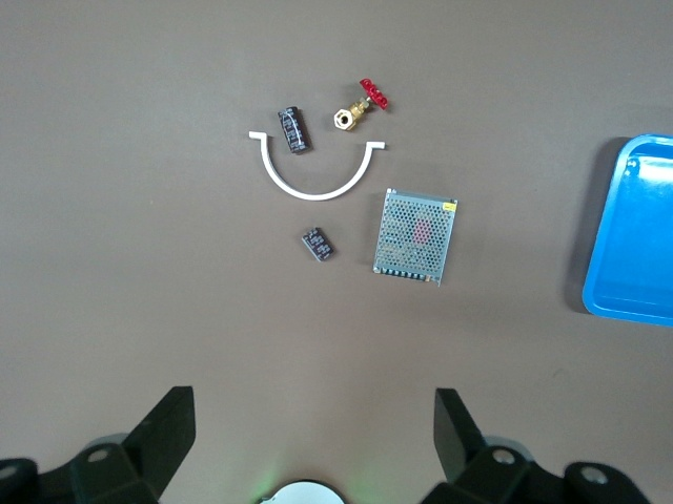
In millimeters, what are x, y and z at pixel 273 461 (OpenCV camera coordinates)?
(-118, 367, 724)

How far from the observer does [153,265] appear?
66.5 centimetres

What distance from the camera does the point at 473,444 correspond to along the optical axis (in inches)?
4.52

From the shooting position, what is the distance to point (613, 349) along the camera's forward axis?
638mm

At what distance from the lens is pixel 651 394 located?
2.127 ft

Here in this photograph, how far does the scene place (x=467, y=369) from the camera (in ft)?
2.173

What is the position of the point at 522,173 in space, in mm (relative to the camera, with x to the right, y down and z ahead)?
(268, -121, 595)

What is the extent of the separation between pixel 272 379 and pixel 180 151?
399 millimetres

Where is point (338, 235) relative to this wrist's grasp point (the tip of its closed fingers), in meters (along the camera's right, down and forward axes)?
(0.008, -0.094, 0.470)

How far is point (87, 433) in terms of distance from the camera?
0.740 m

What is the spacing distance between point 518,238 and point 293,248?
34.5cm

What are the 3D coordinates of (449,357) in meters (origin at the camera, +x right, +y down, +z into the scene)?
(0.178, 0.165, 0.661)

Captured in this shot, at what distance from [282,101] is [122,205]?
12.02 inches

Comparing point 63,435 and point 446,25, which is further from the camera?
point 63,435

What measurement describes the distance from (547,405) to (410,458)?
0.245 metres

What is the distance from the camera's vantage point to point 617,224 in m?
0.596

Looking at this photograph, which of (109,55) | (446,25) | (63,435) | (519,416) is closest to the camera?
(446,25)

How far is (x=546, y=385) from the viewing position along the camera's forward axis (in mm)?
658

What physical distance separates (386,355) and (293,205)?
285 mm

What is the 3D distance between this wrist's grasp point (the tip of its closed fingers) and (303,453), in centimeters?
62.3

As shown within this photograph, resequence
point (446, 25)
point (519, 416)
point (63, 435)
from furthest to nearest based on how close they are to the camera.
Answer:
point (63, 435) → point (519, 416) → point (446, 25)

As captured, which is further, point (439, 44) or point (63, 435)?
point (63, 435)

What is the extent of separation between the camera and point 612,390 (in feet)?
2.138

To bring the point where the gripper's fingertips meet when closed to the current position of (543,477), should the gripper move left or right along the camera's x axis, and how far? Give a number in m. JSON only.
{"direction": "right", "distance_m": 0.063}

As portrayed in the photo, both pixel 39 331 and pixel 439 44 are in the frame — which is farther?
pixel 39 331

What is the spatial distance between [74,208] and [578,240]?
793 mm

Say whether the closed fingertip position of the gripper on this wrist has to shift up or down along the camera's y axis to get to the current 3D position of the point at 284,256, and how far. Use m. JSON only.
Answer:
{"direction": "up", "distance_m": 0.062}
